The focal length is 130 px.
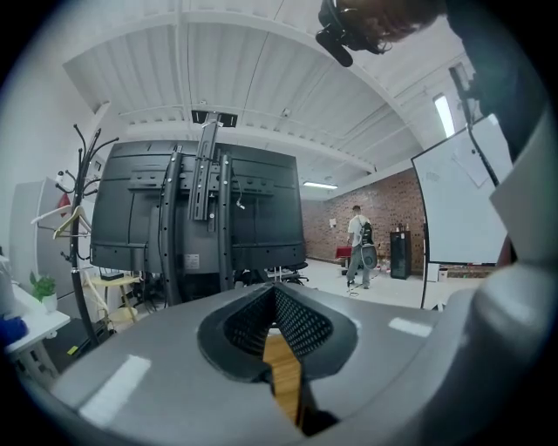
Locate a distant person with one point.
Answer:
(357,248)

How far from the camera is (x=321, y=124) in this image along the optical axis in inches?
67.01

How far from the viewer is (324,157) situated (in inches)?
96.69

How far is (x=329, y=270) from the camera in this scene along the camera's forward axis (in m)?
3.31

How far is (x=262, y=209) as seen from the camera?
2.101 feet

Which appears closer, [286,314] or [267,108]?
[286,314]

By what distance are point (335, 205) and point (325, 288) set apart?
2617 mm

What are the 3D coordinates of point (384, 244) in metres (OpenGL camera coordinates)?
(2.537, -0.551, -2.543)

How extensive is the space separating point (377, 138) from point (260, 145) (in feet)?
7.01

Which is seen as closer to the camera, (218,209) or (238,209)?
(218,209)

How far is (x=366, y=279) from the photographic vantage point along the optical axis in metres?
1.96

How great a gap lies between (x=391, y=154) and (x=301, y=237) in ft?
10.45

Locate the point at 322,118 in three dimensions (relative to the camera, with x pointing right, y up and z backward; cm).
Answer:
(69.0, 151.8, -160.1)

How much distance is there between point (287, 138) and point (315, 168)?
1.23 m

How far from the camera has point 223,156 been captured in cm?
48.2

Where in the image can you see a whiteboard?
(461,200)

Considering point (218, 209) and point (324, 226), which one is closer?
point (218, 209)

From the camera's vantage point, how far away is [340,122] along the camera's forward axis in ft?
5.31

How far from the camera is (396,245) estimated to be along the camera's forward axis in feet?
6.90
